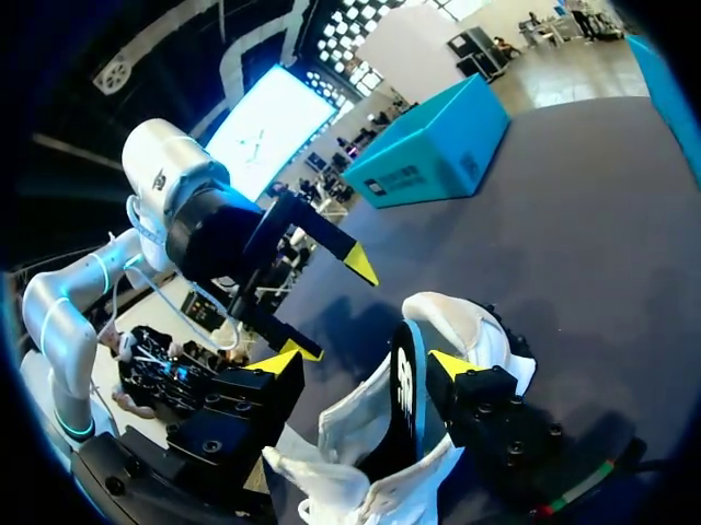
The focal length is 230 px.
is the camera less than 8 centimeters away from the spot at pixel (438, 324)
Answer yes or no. no
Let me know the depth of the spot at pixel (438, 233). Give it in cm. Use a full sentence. By my estimate, the spot at pixel (438, 233) is 36.5 centimeters from the camera.
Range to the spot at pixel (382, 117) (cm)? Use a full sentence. In camera coordinates, the spot at pixel (382, 117) has a depth of 568.6 centimeters.
